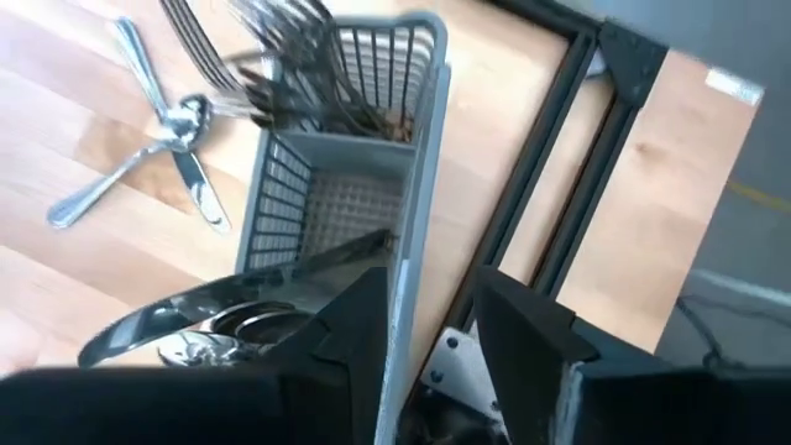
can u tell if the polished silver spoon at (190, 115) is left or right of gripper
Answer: Left
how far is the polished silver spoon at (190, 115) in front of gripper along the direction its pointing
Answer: 24.3 centimeters
